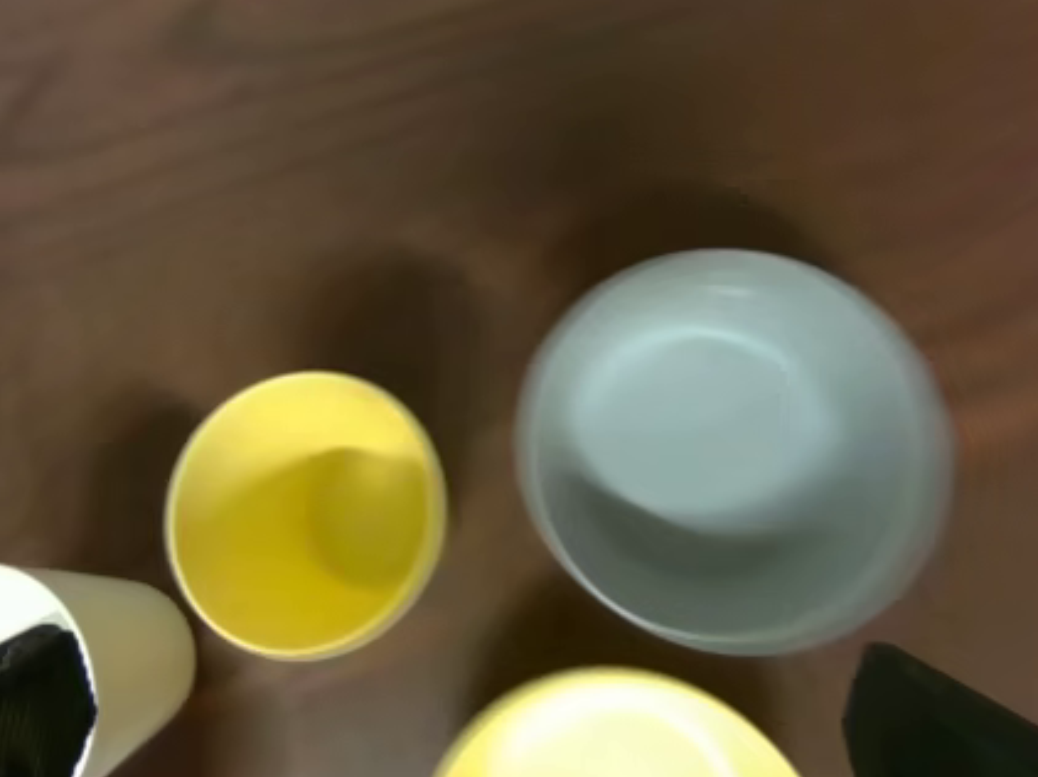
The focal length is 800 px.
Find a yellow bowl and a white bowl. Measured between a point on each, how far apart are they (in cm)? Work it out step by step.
Yellow bowl: pixel (606, 765), depth ≈ 27.2 cm
White bowl: pixel (734, 421), depth ≈ 28.7 cm
Difference across the image ≈ 12.7 cm
Depth difference = 28.7 - 27.2 = 1.5 cm
Straight-line distance = √(difference across the image² + depth difference²) = √(12.7² + 1.5²) = 12.8 cm
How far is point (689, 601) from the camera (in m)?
0.256
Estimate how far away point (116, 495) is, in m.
0.315
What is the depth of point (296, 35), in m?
0.338
